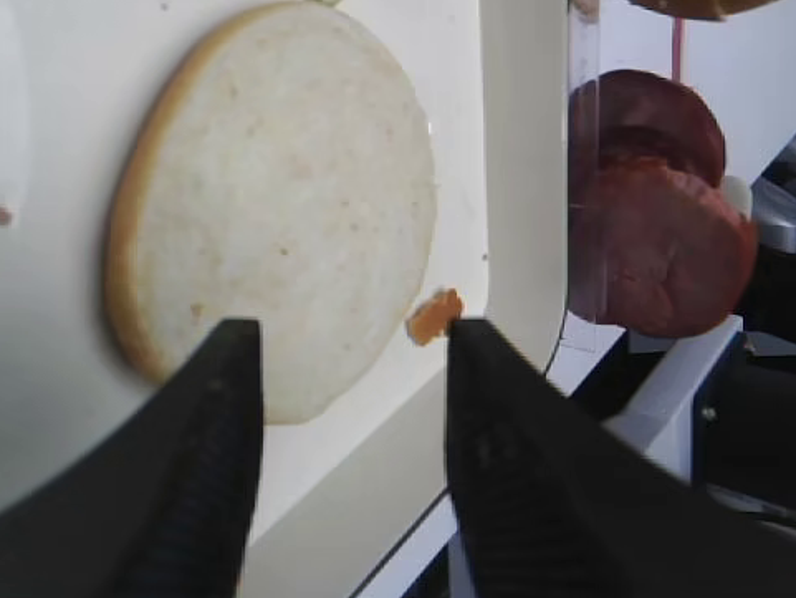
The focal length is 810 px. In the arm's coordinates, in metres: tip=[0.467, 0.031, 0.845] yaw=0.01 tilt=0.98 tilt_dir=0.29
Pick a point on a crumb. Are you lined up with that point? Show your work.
Crumb: at (432, 318)
Spot straight below the gripper: (141, 323)
Gap right in the picture ~ 0.113 m
Gap up in the picture ~ -0.029 m
Picture right, in the arm's axes = (cos(yaw), sin(yaw)) = (cos(0.01), sin(0.01)) = (1.000, 0.010)
Picture up, in the arm's axes = (-sin(yaw), cos(yaw)) = (-0.010, 1.000)
Move = gap right * picture right + gap up * picture up = 0.113 * (1.000, 0.010) + (-0.029) * (-0.010, 1.000) = (0.113, -0.028) m
Goal = tip + move = (0.467, 0.031) + (0.113, -0.028) = (0.580, 0.003) m
Length of the move = sqrt(0.113**2 + (-0.028)**2) = 0.116 m
Lined up (within 0.02 m)? 0.116 >= 0.02, so no
